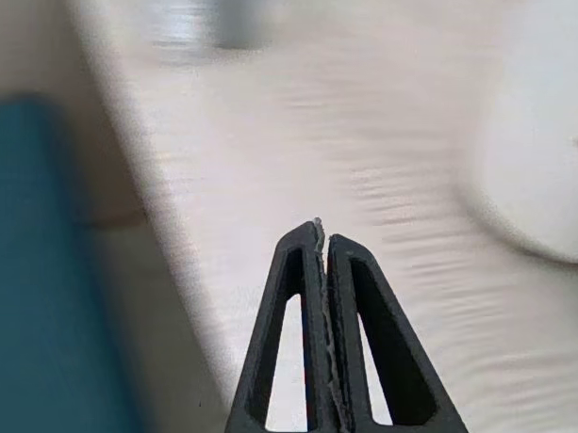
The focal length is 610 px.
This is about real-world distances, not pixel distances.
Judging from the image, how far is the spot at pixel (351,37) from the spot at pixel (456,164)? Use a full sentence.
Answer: The direct distance between the spot at pixel (351,37) and the spot at pixel (456,164) works out to 303 millimetres.
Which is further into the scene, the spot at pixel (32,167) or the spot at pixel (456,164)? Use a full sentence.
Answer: Ranking the spot at pixel (32,167) and the spot at pixel (456,164) by depth, the farther comes out as the spot at pixel (32,167).
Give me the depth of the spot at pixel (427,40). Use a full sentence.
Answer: The camera is separated from the spot at pixel (427,40) by 885 millimetres.
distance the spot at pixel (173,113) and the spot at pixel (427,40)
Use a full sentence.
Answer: The spot at pixel (427,40) lies at a distance from the spot at pixel (173,113) of about 377 millimetres.
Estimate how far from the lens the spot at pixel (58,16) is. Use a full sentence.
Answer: The z-distance from the camera to the spot at pixel (58,16) is 1217 millimetres.
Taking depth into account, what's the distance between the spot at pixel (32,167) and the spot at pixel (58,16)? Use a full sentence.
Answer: The spot at pixel (58,16) lies at a distance from the spot at pixel (32,167) of about 311 millimetres.
